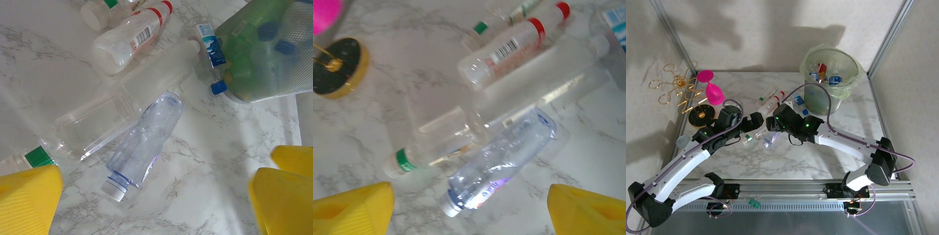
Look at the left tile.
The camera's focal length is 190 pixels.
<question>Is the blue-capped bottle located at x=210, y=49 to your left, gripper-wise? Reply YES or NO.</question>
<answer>NO</answer>
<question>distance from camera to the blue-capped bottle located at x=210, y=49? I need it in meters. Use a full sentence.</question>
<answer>Measured from the camera, the blue-capped bottle located at x=210, y=49 is 0.378 metres away.</answer>
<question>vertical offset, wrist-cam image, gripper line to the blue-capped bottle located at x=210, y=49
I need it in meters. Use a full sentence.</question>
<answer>In the wrist view, the vertical jog that puts the tool tip in line with the blue-capped bottle located at x=210, y=49 is 0.003 metres up.</answer>
